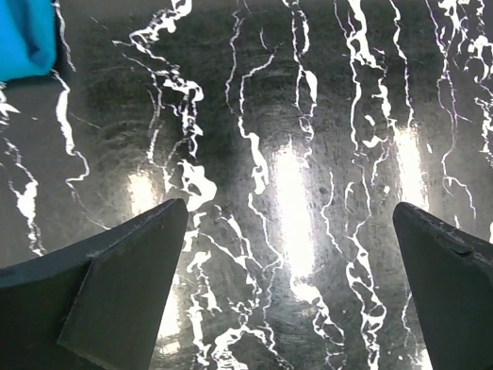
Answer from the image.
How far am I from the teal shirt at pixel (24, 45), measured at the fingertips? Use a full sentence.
The teal shirt at pixel (24, 45) is located 21.1 cm from the end effector's fingertips.
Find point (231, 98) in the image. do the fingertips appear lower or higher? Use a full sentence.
The fingertips are lower in the image.
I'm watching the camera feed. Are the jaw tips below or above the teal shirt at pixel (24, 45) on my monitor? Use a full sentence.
The jaw tips appear below the teal shirt at pixel (24, 45) in the image.
